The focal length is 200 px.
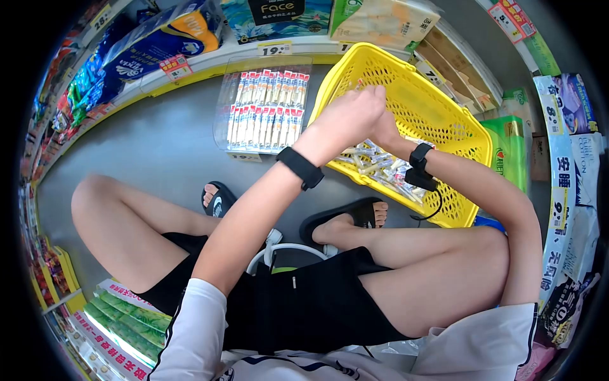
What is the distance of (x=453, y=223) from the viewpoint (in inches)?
16.56

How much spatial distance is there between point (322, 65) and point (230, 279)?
0.54m

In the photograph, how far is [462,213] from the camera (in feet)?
1.35

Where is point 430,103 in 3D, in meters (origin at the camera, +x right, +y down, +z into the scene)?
(0.306, -0.252, 0.405)

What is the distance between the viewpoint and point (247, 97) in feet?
1.70

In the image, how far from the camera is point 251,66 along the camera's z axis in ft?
1.70

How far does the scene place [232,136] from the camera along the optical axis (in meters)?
0.53

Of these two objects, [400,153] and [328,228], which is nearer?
[400,153]

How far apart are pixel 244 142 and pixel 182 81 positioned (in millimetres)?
414

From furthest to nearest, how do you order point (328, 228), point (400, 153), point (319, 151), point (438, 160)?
point (328, 228), point (400, 153), point (438, 160), point (319, 151)

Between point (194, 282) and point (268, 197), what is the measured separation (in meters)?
0.15

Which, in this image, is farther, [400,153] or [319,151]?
[400,153]

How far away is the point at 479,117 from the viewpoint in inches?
19.75

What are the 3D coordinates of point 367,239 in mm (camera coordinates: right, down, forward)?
(107, 84, 387)

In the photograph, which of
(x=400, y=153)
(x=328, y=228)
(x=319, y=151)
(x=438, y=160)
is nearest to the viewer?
(x=319, y=151)

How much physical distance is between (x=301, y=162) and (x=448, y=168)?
0.23 meters

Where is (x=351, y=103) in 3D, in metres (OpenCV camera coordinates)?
(0.050, -0.131, 0.246)

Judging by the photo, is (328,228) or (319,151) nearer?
(319,151)

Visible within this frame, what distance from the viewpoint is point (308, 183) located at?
23.6 centimetres

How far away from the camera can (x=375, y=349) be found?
60.1cm

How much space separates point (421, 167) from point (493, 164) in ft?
1.09

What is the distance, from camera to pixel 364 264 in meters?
0.34

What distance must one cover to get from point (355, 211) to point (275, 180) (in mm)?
376
